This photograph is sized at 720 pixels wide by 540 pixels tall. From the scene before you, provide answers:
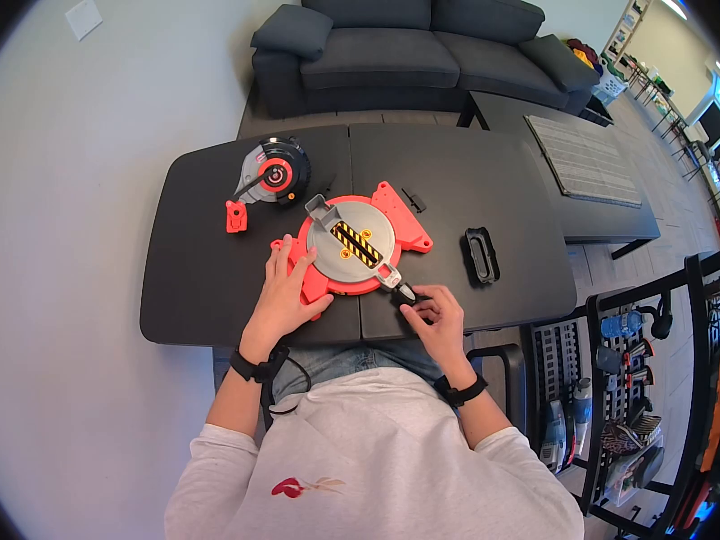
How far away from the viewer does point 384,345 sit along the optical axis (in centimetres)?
54.1

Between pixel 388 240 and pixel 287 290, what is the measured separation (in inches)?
7.19

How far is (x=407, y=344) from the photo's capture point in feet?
1.659

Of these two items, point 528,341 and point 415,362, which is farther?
point 528,341

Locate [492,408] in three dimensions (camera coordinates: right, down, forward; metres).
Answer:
(0.215, 0.222, 0.370)

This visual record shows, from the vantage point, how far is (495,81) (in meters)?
1.158

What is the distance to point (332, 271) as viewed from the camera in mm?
447

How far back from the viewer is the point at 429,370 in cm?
48.6

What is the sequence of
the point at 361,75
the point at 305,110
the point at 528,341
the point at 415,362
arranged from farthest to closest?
the point at 305,110 > the point at 361,75 > the point at 528,341 > the point at 415,362

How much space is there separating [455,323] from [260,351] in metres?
0.285

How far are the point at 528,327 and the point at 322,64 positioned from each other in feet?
4.993

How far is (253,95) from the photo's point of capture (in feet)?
4.140

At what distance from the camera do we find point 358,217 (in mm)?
471

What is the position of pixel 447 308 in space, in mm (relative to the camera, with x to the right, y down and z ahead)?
(129, 56, 391)

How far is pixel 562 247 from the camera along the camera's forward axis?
509 mm

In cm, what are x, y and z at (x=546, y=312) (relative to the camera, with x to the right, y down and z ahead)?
(37.4, 8.3, 46.1)

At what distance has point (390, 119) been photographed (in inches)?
55.37

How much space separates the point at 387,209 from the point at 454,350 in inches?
10.28

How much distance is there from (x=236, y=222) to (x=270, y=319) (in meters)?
0.212

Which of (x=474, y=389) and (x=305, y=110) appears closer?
(x=474, y=389)

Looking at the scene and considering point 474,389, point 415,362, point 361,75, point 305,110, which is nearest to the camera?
point 474,389

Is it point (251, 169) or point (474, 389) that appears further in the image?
point (251, 169)

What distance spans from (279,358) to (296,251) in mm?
178
